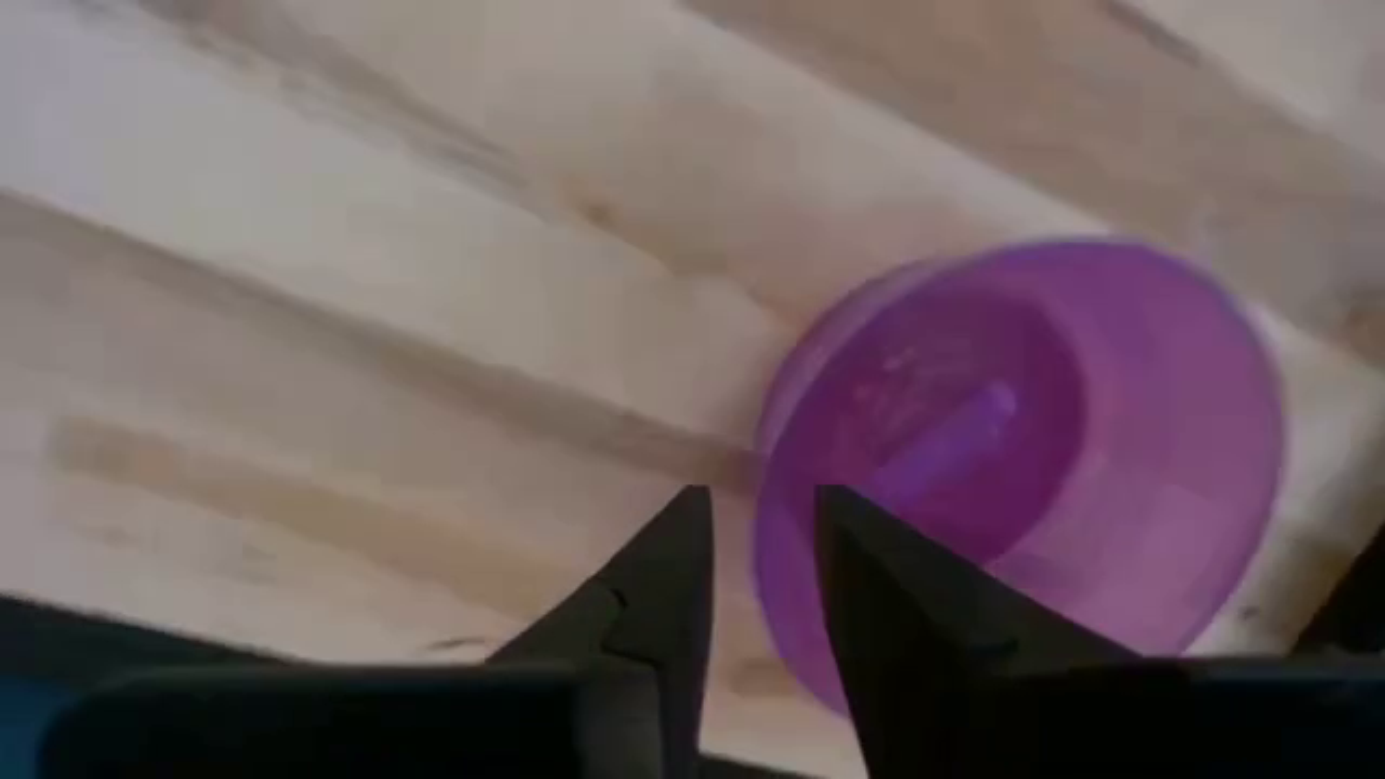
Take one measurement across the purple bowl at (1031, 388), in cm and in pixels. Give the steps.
True size ≈ 14.2 cm
Edge pixels: (758, 508), (1280, 418)
Size in pixels = √((1280 - 758)² + (508 - 418)²) = 530 px
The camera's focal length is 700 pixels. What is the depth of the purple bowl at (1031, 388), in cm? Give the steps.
Distance from the camera = focal length · true size / size in pixels = 700 · 14.2 / 530 = 18.8 cm
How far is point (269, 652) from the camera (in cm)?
19.2
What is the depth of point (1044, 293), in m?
0.179
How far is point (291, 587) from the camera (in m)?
0.186
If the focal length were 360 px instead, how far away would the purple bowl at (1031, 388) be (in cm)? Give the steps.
Distance from the camera = focal length · true size / size in pixels = 360 · 14.2 / 530 = 9.6 cm
